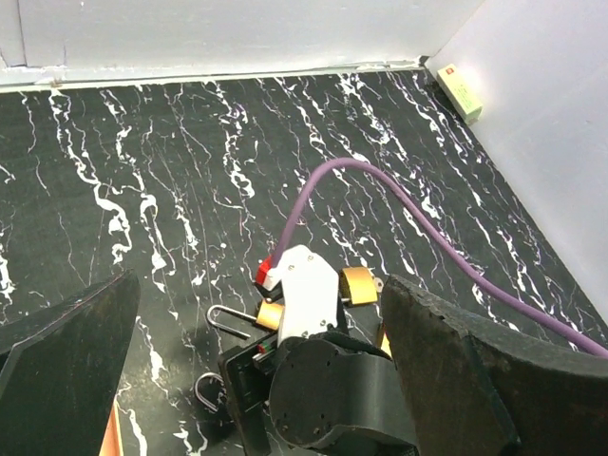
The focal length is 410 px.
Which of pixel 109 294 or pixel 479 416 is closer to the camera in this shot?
pixel 479 416

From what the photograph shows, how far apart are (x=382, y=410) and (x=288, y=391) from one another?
55mm

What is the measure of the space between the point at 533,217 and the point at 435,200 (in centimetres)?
23.7

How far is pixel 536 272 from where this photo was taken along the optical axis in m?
0.728

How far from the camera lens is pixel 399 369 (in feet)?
0.429

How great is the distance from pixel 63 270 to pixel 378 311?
376 millimetres

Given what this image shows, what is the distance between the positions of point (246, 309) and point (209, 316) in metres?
0.045

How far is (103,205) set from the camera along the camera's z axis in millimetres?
436

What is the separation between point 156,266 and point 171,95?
25.6 cm

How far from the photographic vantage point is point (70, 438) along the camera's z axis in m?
0.097

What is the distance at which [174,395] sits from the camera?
1.258ft

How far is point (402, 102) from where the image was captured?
792mm

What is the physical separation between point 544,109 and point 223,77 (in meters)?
0.571

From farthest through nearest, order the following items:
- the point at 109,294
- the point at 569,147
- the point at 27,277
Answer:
the point at 569,147, the point at 27,277, the point at 109,294

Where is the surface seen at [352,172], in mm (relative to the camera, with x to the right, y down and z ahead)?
(73, -85, 643)

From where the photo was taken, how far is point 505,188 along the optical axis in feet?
2.649

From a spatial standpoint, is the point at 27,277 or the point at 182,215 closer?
the point at 27,277

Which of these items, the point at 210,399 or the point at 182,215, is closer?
the point at 210,399

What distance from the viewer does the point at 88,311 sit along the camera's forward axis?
0.106 m

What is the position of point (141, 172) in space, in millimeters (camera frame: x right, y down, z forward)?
(-196, -67, 478)

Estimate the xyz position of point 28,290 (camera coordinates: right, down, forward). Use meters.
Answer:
(-0.263, 0.059, 0.365)

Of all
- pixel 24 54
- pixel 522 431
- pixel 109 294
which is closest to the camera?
pixel 522 431

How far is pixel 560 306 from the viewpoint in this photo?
0.716 meters
